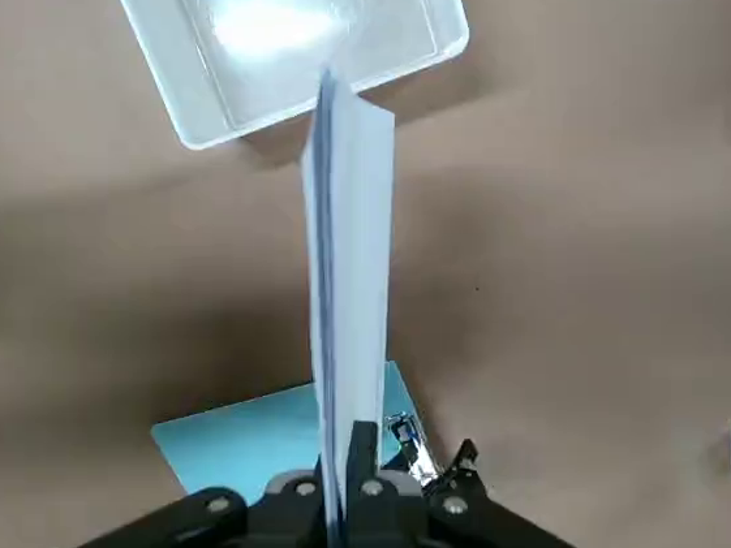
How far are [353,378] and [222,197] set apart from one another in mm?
427

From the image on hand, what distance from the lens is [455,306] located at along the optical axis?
0.54m

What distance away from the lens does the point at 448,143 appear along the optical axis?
495 millimetres

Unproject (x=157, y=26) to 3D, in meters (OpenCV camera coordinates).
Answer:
(-0.171, -0.203, 0.420)

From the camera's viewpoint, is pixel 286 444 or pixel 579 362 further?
pixel 286 444

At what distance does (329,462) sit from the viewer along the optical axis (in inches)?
4.83

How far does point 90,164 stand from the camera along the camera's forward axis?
1.712ft

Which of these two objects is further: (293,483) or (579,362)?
(579,362)

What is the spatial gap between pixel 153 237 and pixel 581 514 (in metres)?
0.59

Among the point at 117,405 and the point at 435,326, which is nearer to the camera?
the point at 435,326

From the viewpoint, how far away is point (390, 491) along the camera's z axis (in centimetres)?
10.7

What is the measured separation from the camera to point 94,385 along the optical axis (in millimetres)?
591

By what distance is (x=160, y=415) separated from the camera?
1.958 feet

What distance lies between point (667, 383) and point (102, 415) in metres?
0.65

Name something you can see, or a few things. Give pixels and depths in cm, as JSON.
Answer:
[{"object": "paper", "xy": [362, 250], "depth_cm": 14.1}]

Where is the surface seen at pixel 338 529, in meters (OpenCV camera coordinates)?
(-0.006, 0.060, 0.118)

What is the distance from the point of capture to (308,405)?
22.76 inches

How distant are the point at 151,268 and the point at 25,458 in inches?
12.18
